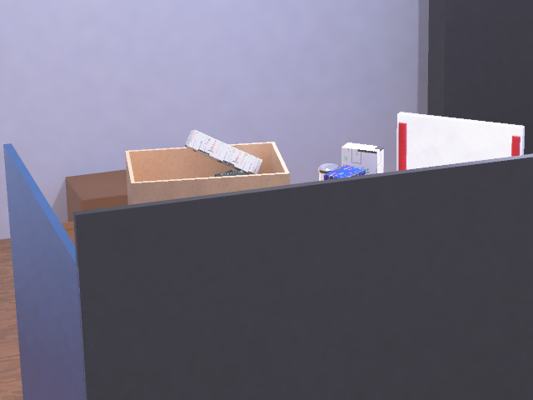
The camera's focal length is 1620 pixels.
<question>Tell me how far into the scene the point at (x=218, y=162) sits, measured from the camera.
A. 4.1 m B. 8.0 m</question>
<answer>A</answer>
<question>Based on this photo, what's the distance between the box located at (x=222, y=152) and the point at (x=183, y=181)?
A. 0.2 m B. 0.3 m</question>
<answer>A</answer>
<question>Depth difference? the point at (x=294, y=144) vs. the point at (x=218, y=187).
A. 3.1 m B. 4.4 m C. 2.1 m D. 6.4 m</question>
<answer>A</answer>
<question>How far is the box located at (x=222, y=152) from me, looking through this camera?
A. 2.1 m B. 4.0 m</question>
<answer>B</answer>
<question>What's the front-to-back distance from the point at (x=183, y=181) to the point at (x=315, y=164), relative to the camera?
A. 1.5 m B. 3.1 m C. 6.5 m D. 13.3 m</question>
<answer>B</answer>
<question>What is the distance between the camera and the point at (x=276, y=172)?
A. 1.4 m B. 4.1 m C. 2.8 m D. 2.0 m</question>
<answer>B</answer>
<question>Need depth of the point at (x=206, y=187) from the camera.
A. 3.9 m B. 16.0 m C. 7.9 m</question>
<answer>A</answer>
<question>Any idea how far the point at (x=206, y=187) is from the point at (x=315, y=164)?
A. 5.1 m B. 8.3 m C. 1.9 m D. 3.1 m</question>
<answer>D</answer>
